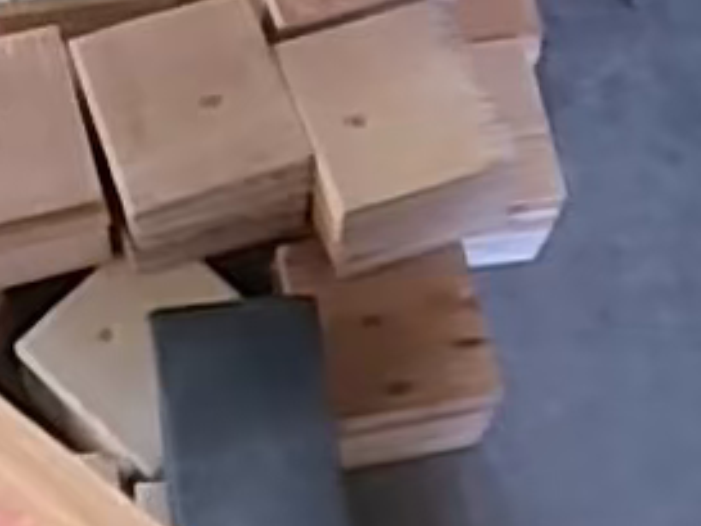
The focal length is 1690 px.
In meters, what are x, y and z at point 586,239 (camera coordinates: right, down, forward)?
(0.121, -0.013, 0.888)

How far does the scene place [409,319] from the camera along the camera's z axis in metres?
0.780

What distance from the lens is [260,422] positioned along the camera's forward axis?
0.715 meters

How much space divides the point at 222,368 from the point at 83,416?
0.285ft

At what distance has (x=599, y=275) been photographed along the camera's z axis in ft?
2.877

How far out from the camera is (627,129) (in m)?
0.926

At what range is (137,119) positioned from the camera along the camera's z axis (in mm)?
734

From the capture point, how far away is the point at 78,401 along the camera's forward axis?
0.774 metres

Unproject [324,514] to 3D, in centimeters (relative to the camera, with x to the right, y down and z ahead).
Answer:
(-1.1, 10.3, 70.7)

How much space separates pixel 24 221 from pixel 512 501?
0.904 feet

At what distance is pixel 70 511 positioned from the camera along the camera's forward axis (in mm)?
390

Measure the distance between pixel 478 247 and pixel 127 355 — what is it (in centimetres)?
19.6

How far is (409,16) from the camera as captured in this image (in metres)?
0.782

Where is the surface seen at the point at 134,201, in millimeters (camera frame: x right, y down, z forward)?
(-94, -27, 732)

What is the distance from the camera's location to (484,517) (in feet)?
2.721
